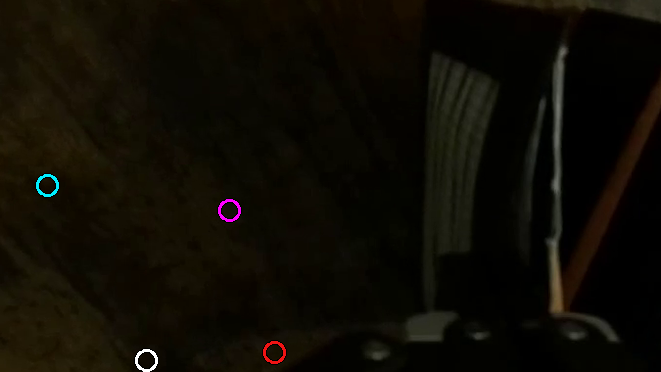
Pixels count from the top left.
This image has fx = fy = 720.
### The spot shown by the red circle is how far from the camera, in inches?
10.3 in

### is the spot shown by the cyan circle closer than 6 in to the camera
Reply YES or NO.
NO

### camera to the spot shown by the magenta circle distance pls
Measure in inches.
9.6 in

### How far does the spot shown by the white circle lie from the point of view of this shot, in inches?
10.2 in

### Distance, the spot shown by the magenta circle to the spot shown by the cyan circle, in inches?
2.3 in

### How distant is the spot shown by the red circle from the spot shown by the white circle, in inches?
1.8 in

